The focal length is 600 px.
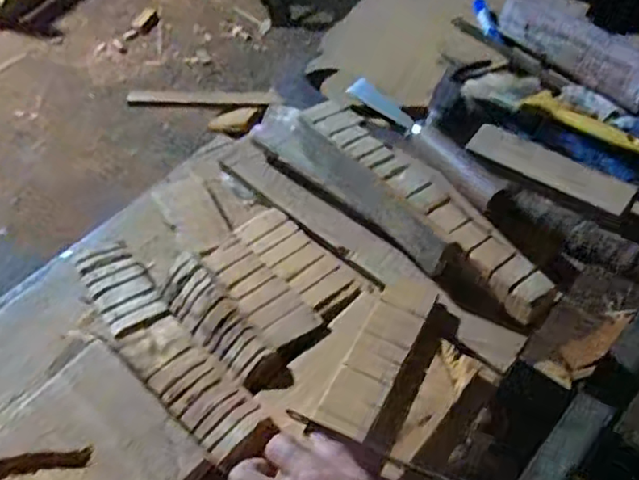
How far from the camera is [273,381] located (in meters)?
0.482

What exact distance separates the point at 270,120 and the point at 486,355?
0.368 metres

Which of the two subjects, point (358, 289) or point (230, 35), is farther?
point (230, 35)

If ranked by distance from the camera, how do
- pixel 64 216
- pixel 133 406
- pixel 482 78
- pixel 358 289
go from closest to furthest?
1. pixel 133 406
2. pixel 358 289
3. pixel 482 78
4. pixel 64 216

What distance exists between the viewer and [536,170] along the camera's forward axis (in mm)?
574

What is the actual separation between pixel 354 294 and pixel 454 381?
0.124 m

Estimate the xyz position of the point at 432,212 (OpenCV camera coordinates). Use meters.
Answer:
(0.102, -0.024, 0.525)

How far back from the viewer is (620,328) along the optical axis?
1.631 feet

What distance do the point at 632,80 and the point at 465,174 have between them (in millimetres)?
228

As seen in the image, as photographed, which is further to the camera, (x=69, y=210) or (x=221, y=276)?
(x=69, y=210)

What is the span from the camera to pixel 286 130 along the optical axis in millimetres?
661

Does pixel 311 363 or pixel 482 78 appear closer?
pixel 311 363

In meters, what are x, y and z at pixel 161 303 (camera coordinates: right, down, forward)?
(-0.136, 0.058, 0.556)

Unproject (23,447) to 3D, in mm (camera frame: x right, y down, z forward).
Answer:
(-217, 156, 470)

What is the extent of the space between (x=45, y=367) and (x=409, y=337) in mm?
308

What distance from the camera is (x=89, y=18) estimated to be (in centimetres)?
227.9

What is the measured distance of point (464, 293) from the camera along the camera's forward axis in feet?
1.672

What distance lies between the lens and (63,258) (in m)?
0.652

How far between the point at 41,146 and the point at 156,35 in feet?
2.079

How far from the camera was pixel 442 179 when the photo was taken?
57.8 cm

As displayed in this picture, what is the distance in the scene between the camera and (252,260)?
575 millimetres

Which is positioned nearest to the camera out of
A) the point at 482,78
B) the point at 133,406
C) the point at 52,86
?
the point at 133,406

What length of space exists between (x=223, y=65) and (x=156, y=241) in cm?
168.4
